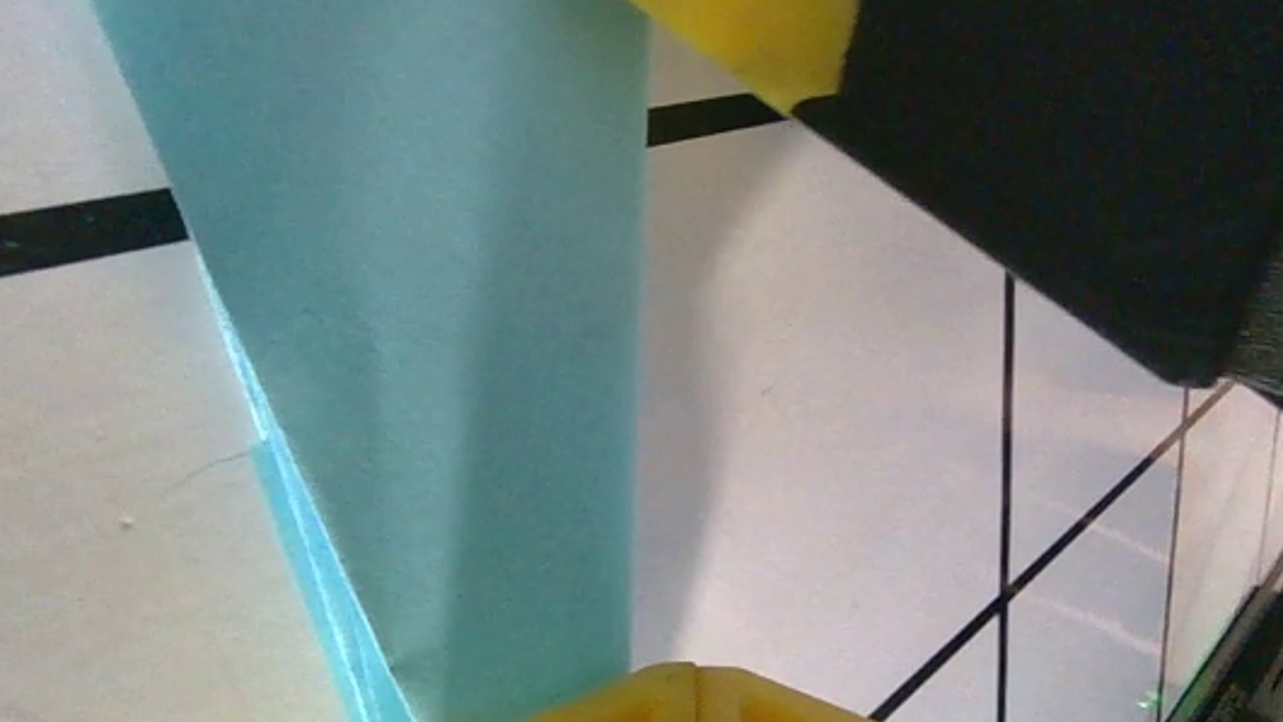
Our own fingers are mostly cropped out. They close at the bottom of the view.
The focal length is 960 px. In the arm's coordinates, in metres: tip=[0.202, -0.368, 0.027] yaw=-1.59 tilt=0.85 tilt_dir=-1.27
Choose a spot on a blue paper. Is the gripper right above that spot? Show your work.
Blue paper: pixel (390, 92)
Spot straight below the gripper: (582, 658)
Error right in the picture ≈ -0.019 m
Error up in the picture ≈ 0.059 m
Picture right, in the arm's axes = (cos(yaw), sin(yaw)) = (cos(-1.59), sin(-1.59)) = (-0.019, -1.000)
Picture up, in the arm's axes = (-sin(yaw), cos(yaw)) = (1.000, -0.019)
Move = error right × picture right + error up × picture up = -0.019 × (-0.019, -1.000) + 0.059 × (1.000, -0.019) = (0.059, 0.018) m
New position = tip + move = (0.202, -0.368) + (0.059, 0.018) = (0.261, -0.350) m
Length of the move = √(0.059² + 0.018²) = 0.062 m
Lined up (within 0.02 m)? 0.062 ≥ 0.02, so no
